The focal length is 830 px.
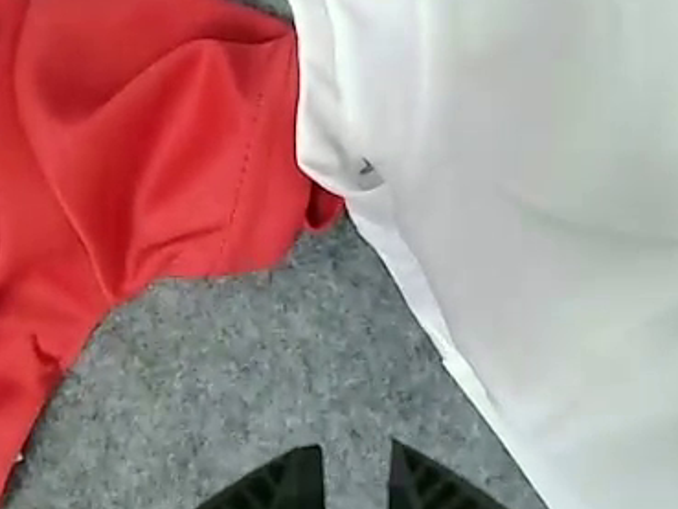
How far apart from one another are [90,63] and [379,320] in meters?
0.089

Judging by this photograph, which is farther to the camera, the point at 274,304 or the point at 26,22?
the point at 274,304

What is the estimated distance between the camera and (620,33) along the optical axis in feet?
0.652

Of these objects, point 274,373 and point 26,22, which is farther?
point 274,373

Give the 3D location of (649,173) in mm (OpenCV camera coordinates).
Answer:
(73, -19, 196)

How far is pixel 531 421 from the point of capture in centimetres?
20.0

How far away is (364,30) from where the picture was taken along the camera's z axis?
0.212m

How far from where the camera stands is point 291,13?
8.50 inches

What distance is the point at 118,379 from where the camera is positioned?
0.222m

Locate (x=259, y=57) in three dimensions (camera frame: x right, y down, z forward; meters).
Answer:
(-0.017, -0.043, 0.188)

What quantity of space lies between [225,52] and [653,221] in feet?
0.348

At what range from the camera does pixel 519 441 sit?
0.657 ft

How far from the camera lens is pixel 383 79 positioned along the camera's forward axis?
21.0 cm

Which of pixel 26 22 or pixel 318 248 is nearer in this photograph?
pixel 26 22

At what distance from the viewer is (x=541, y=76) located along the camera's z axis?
0.663 feet

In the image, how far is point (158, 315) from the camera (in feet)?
0.724

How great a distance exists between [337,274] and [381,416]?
0.124 feet

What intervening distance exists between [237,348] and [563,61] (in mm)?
107

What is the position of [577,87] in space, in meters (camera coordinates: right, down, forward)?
(0.057, -0.040, 0.200)

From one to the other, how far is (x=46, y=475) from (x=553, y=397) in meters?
0.137

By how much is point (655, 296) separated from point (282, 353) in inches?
3.67
